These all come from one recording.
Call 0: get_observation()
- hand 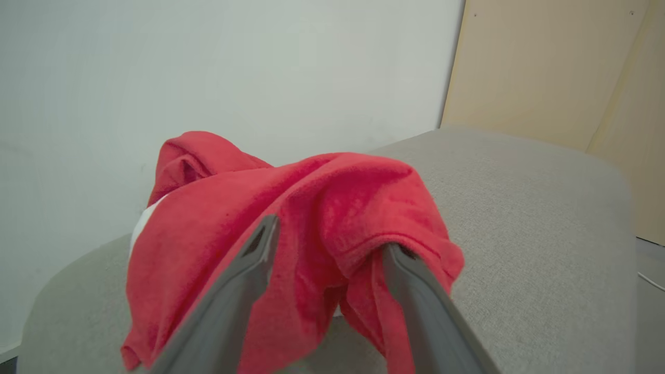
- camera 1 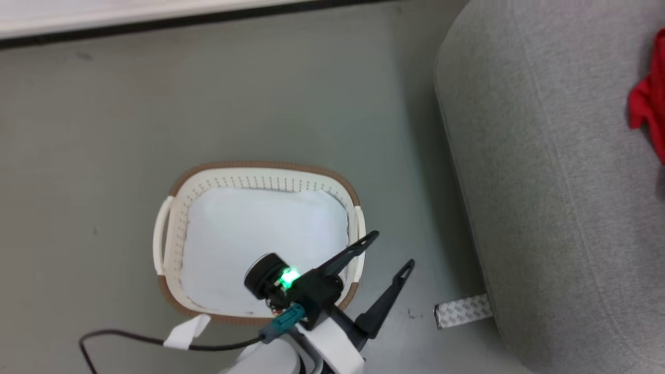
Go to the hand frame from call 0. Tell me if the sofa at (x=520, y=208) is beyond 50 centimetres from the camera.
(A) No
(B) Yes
A

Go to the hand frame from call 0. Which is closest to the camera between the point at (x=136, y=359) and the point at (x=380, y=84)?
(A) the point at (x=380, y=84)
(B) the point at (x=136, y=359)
B

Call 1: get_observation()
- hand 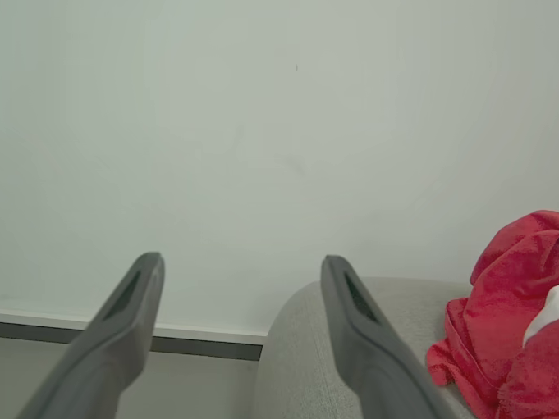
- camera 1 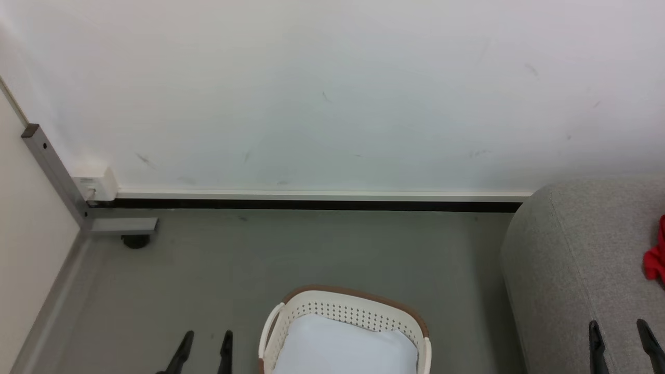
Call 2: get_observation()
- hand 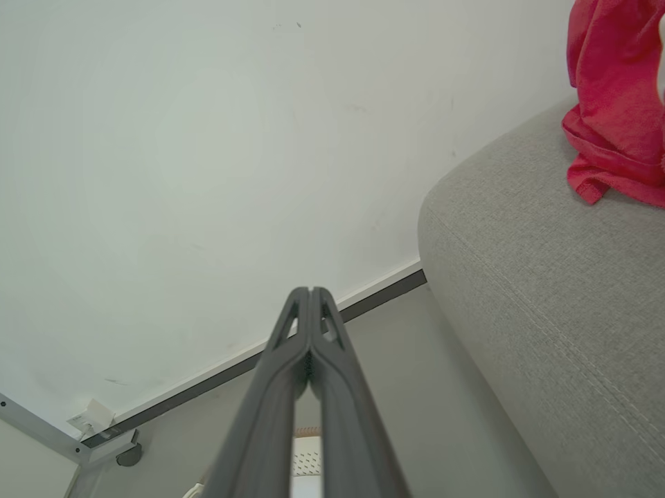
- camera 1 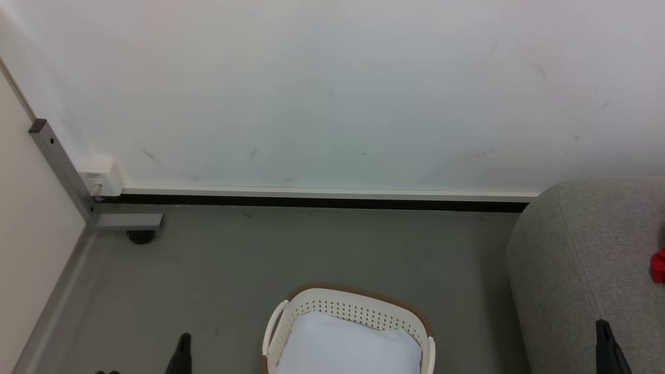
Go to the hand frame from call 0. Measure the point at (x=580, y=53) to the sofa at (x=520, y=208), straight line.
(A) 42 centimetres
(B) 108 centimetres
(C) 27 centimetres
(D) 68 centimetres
D

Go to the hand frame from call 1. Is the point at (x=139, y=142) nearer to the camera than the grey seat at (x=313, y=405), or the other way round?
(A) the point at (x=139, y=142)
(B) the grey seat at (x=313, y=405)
B

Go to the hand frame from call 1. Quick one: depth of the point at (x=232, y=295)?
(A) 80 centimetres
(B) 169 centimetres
A

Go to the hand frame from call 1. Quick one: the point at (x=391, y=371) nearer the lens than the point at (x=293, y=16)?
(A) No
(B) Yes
B

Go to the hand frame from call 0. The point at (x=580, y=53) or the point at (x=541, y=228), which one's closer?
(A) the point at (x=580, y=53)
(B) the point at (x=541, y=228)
B

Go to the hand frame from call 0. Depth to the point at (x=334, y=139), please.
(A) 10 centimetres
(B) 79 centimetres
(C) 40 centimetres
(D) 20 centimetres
B

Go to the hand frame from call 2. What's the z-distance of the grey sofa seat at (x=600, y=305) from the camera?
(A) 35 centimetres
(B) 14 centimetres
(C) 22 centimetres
C

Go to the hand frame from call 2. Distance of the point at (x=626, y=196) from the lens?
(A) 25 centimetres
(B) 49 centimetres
A

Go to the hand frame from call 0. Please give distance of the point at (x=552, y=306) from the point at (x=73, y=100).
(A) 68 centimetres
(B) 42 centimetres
A

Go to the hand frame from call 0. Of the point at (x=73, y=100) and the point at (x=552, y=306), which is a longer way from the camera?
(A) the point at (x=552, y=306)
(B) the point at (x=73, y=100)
B

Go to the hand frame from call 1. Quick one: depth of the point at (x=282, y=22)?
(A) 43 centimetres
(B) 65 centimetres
B

